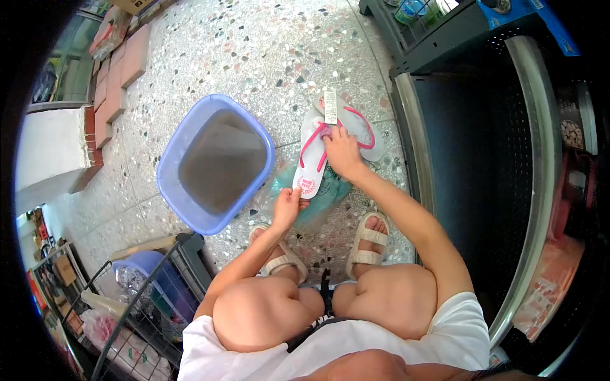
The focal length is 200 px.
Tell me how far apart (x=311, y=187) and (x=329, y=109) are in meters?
0.217

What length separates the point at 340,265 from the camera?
2.125 feet

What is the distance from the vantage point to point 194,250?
0.537 m

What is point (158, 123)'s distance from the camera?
1.714ft

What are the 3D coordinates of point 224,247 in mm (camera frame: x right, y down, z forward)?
(-320, 194, 625)

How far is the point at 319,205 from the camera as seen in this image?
549 mm

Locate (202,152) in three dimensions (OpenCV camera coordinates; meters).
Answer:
(-0.379, -0.139, 0.575)

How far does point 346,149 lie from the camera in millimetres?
436

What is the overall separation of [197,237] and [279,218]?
0.360 meters

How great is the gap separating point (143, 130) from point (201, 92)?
1.047 ft

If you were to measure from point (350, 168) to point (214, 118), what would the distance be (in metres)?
0.506

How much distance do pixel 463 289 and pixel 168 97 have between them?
37.34 inches

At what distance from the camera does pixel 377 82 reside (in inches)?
19.93

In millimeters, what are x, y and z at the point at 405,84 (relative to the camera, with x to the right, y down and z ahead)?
(218, -260, 374)

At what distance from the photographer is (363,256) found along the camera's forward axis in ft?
1.769

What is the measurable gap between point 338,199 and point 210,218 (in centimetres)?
38.8

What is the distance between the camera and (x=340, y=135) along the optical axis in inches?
17.88

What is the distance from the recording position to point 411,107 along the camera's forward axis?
39.1cm
